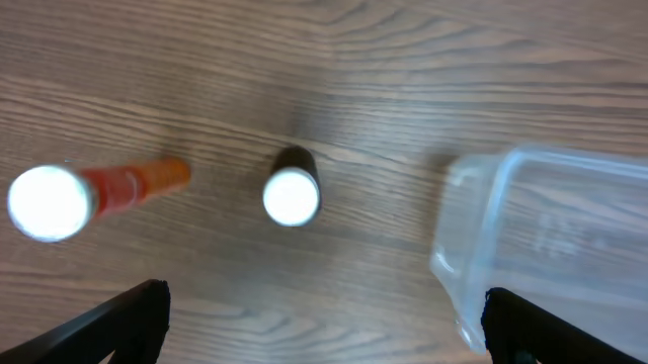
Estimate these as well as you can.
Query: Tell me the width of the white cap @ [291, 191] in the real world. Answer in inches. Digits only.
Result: 1.2
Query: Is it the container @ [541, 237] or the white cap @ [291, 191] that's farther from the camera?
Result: container
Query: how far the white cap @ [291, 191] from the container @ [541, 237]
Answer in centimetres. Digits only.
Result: 24.9
